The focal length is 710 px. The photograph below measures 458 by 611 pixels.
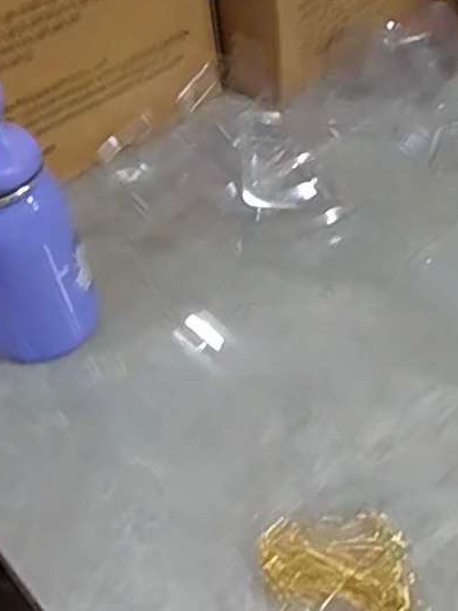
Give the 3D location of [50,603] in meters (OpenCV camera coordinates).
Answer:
(-0.091, 0.149, 0.380)

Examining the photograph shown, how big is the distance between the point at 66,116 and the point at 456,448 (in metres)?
0.39

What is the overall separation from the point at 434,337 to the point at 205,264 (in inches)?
6.73

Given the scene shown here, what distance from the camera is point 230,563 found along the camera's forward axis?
383 millimetres

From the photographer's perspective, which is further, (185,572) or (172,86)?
(172,86)

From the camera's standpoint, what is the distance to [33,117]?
555mm

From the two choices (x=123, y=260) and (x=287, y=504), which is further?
(x=123, y=260)

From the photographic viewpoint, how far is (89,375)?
471 millimetres

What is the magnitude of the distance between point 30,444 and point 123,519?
8.0 cm

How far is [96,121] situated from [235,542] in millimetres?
367

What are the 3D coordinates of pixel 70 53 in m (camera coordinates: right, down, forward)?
(-0.126, -0.201, 0.545)

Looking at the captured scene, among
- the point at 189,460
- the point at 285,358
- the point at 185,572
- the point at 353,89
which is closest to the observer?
the point at 185,572

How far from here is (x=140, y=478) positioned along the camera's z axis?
41.8 cm

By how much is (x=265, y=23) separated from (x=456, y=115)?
18.9cm

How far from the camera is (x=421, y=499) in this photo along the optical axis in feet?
1.30

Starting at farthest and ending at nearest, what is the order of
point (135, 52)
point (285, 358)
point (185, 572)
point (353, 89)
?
point (353, 89) → point (135, 52) → point (285, 358) → point (185, 572)

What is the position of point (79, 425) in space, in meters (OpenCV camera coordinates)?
(-0.091, 0.072, 0.447)

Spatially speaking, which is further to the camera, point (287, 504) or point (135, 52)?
point (135, 52)

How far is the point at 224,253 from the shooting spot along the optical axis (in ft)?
1.75

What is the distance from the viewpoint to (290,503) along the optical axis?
40.2cm

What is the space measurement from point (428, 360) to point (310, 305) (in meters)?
0.09

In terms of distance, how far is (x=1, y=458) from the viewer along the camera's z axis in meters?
0.44

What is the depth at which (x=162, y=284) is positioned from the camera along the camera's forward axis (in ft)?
1.71
